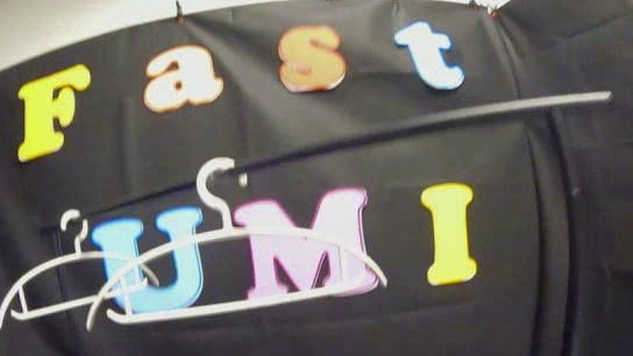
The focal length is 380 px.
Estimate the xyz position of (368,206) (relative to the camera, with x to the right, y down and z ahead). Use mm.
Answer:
(133, 79, 942)

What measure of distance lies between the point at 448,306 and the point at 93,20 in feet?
5.753

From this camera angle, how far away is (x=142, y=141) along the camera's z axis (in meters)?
0.900

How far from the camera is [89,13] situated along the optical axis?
4.084ft

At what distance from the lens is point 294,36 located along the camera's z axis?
3.395 feet

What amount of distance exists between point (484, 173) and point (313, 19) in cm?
71.6

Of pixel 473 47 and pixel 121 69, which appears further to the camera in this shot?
pixel 473 47

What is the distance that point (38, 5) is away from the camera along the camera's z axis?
1226 mm

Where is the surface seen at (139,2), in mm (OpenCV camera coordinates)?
(-677, -882, 1280)

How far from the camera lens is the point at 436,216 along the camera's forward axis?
3.160 feet

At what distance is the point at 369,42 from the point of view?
3.505ft

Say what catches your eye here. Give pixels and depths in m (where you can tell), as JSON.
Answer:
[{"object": "smaller hanger", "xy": [52, 280]}, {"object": "larger hanger", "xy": [240, 268]}, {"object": "dark rail", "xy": [414, 129], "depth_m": 0.279}]

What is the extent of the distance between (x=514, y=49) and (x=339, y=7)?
659 mm

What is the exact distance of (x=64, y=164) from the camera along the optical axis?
2.795 ft

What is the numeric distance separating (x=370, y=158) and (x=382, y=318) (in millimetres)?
471

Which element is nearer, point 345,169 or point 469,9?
point 345,169

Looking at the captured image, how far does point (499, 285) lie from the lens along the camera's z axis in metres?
0.961

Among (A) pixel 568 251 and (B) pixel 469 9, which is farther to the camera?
(B) pixel 469 9
